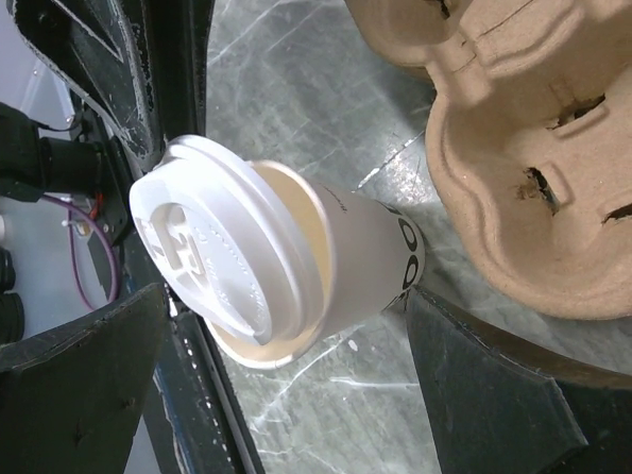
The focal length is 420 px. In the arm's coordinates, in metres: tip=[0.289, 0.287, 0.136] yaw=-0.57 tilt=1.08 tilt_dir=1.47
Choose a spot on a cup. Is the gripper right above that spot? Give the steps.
Cup: at (284, 257)
Spot straight below the gripper: (285, 293)
Error right in the picture: about 0.014 m
Error up in the picture: about 0.014 m
Picture right, in the arm's axes = (cos(yaw), sin(yaw)) = (cos(-0.57), sin(-0.57)) = (0.842, -0.540)
Picture up, in the arm's axes = (-sin(yaw), cos(yaw)) = (0.540, 0.842)
Move = error right * picture right + error up * picture up = 0.014 * (0.842, -0.540) + 0.014 * (0.540, 0.842) = (0.019, 0.004) m
New position = tip + move = (0.289, 0.287) + (0.019, 0.004) = (0.308, 0.291) m
Distance to move = sqrt(0.019^2 + 0.004^2) = 0.019 m
Lined up (within 0.02 m)? 0.019 < 0.02, so yes
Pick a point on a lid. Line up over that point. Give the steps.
Lid: at (218, 231)
Spot straight below the gripper: (285, 293)
Error right in the picture: about -0.002 m
Error up in the picture: about 0.021 m
Picture right, in the arm's axes = (cos(yaw), sin(yaw)) = (cos(-0.57), sin(-0.57)) = (0.842, -0.540)
Picture up, in the arm's axes = (-sin(yaw), cos(yaw)) = (0.540, 0.842)
Move = error right * picture right + error up * picture up = -0.002 * (0.842, -0.540) + 0.021 * (0.540, 0.842) = (0.010, 0.019) m
New position = tip + move = (0.289, 0.287) + (0.010, 0.019) = (0.299, 0.306) m
Distance to move = sqrt(0.010^2 + 0.019^2) = 0.021 m
Lined up to begin with (within 0.02 m)? 0.021 >= 0.02, so no
